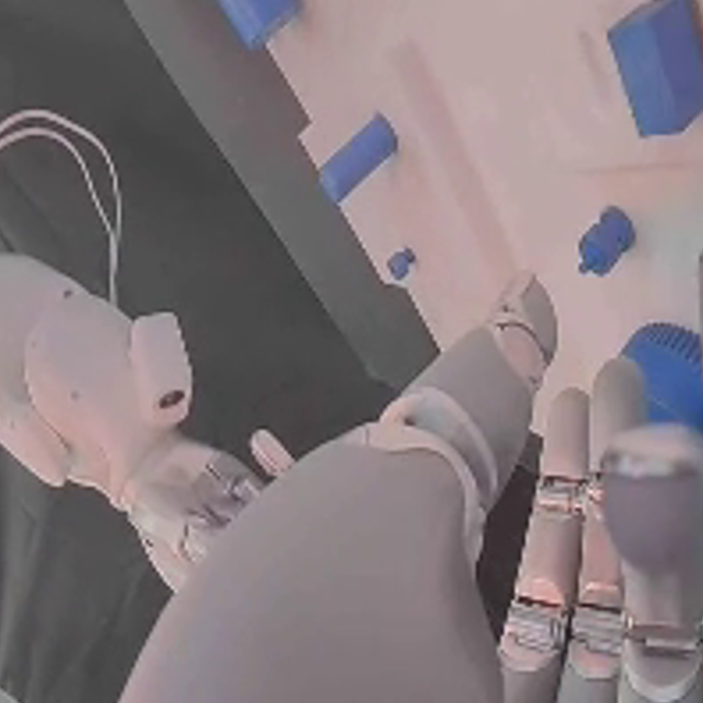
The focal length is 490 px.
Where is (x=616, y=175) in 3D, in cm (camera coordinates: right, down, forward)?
(7.9, -4.8, 13.5)

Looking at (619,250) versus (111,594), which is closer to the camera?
(619,250)

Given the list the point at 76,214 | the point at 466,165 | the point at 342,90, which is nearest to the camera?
the point at 466,165

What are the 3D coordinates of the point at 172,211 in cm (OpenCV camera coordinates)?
(-41.8, -27.2, 111.4)

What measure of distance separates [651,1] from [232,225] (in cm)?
105.7

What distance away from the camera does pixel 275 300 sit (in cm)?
113.9

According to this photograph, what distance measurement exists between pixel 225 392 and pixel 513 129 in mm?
1140

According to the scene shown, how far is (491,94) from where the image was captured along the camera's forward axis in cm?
16.4

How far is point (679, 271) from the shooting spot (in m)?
0.129

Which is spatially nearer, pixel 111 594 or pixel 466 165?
pixel 466 165

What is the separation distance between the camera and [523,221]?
191 mm

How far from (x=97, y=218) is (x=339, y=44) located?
1.058m

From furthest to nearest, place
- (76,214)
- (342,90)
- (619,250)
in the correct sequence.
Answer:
(76,214) > (342,90) > (619,250)

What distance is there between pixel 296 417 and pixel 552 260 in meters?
1.119

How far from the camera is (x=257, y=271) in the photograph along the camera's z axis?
3.704ft

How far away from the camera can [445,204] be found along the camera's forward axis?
0.756ft

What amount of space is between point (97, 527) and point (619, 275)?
4.371 feet

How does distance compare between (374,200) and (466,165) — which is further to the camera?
(374,200)

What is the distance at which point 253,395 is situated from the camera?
125.0cm

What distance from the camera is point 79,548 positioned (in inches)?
45.80

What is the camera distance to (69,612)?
1.160m

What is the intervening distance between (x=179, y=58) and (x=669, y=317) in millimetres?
633

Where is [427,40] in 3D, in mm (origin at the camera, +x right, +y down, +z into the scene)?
(26, -99, 180)
